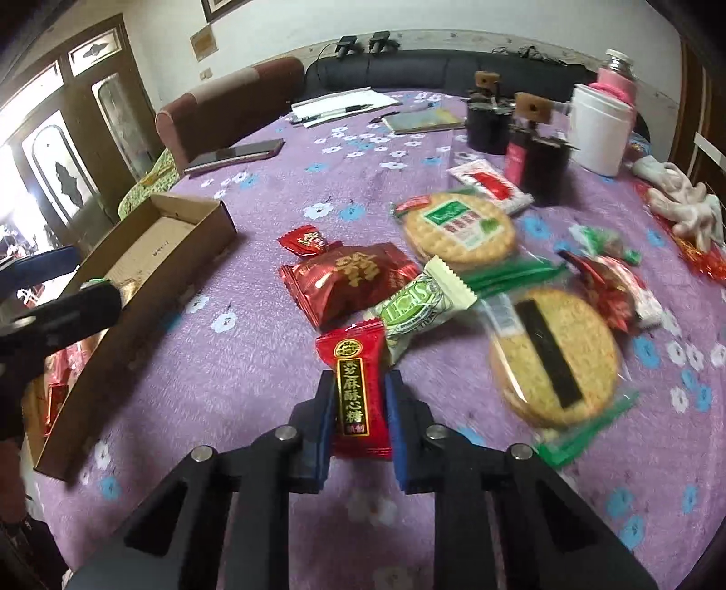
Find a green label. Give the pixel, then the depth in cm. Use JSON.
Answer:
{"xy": [457, 223], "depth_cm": 16.6}

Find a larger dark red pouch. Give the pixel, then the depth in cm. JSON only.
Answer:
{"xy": [348, 282], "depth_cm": 15.1}

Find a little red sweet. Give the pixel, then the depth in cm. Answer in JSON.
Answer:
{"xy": [304, 241], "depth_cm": 18.3}

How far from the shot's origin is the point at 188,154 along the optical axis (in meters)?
0.975

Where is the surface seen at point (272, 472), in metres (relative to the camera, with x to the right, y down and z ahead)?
(-0.023, 0.043, 0.060)

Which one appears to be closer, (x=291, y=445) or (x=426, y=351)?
(x=291, y=445)

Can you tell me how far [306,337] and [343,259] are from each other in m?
0.049

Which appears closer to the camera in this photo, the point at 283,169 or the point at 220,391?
the point at 220,391

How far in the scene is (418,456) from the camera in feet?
0.233

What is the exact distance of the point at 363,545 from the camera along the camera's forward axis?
0.281 ft

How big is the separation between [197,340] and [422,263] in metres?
0.157

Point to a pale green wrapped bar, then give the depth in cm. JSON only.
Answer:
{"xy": [419, 309], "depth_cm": 13.1}

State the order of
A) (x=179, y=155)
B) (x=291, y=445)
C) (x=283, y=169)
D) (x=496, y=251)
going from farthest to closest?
(x=179, y=155), (x=283, y=169), (x=496, y=251), (x=291, y=445)

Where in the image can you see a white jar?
(598, 131)

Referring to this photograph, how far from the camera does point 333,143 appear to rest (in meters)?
0.334

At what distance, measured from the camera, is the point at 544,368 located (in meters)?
0.104

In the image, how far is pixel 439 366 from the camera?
0.132 m

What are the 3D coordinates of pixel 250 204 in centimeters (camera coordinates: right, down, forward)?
(-11.4, -10.4, 25.9)

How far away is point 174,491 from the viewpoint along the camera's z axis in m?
0.049

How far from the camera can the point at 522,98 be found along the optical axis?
0.149 m

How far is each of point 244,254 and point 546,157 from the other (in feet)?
0.839

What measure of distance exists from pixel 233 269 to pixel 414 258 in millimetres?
136
